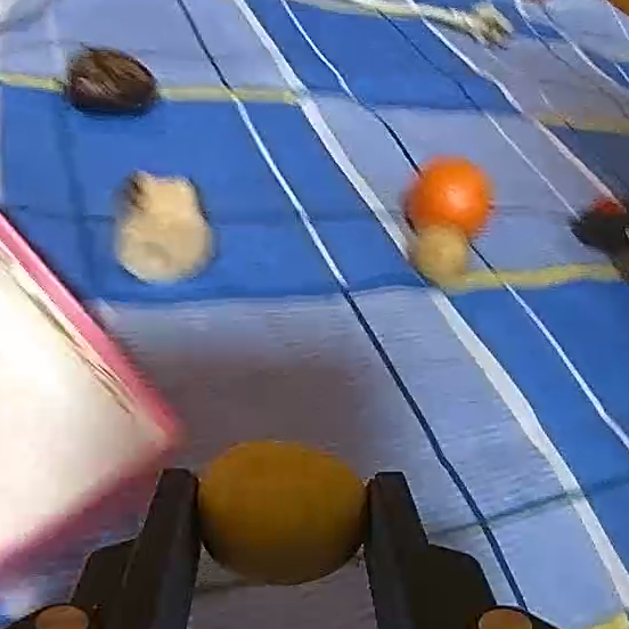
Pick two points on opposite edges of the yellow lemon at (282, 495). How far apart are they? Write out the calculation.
True span ≈ 2.3 cm
Edges: (282, 442), (282, 585)
Span in pixels = 585 - 442 = 143 px
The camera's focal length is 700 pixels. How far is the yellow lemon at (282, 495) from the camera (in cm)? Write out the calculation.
Depth = focal length * true span / span in pixels = 700 * 2.3 / 143 = 11.3 cm
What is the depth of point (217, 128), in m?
0.342
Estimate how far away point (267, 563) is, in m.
0.105
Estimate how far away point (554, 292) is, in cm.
30.0
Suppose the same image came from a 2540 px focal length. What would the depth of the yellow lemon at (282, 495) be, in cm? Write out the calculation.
Depth = focal length * true span / span in pixels = 2540 * 2.3 / 143 = 40.9 cm
